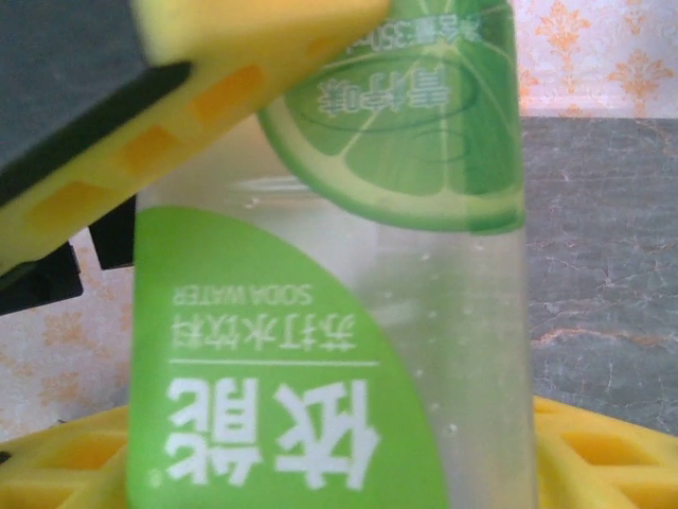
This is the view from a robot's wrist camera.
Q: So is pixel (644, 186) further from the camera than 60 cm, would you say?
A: no
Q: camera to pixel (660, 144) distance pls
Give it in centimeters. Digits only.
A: 39.9
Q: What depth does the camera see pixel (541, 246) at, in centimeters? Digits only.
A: 38.9
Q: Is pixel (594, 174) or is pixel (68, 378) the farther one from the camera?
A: pixel (68, 378)
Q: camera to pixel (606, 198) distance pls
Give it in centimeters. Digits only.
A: 38.9
